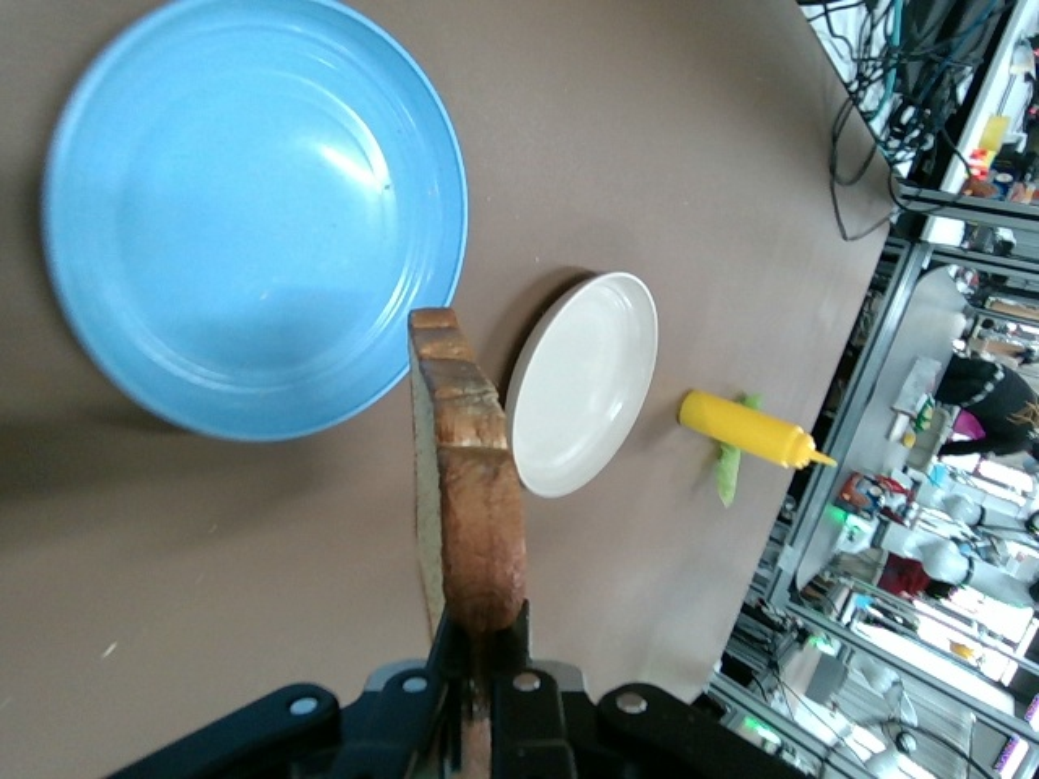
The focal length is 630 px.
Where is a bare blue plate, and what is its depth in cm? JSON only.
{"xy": [244, 213], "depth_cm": 28.7}
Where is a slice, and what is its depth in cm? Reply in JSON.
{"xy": [471, 487], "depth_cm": 13.1}
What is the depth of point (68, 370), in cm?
26.1
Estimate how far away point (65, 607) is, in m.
0.294
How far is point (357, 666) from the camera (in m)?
0.479
